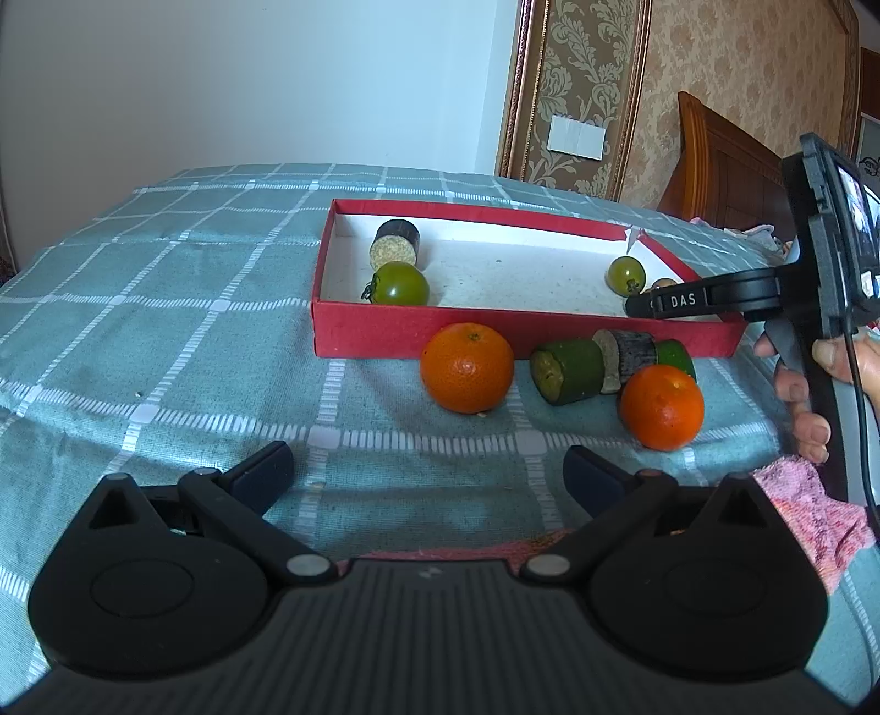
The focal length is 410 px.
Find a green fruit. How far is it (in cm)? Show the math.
Pixel: (399, 284)
Edges: (370, 283), (427, 283)
Size in the image = 427 - 370 = 57 px
Real size ≈ 3.2 cm
Depth = focal length * real size / size in the image = 410 * 3.2 / 57 = 23.0 cm
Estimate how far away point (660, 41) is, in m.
0.799
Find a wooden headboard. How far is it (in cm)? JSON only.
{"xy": [725, 180], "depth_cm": 102.4}
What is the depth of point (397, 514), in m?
0.140
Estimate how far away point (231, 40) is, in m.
0.596
